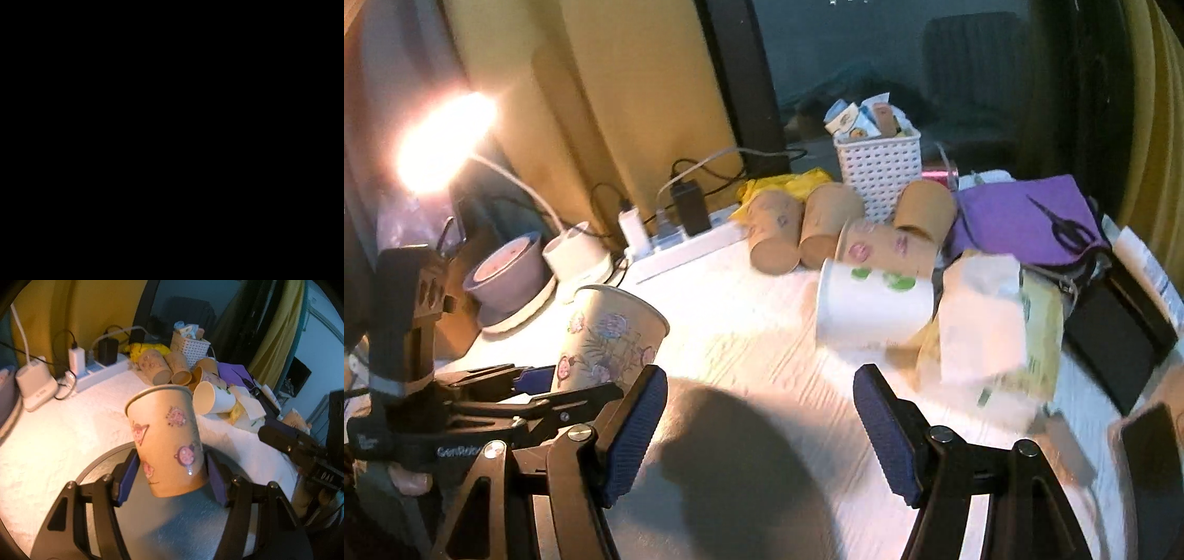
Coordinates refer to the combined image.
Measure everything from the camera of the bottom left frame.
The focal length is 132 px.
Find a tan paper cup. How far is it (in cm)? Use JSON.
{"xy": [165, 439], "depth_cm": 9.4}
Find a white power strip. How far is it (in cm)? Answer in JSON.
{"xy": [98, 374], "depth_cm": 26.2}
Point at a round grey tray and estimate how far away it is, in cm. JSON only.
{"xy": [185, 523], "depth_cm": 13.3}
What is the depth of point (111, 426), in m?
0.206
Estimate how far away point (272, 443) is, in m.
0.103
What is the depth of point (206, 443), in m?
0.240
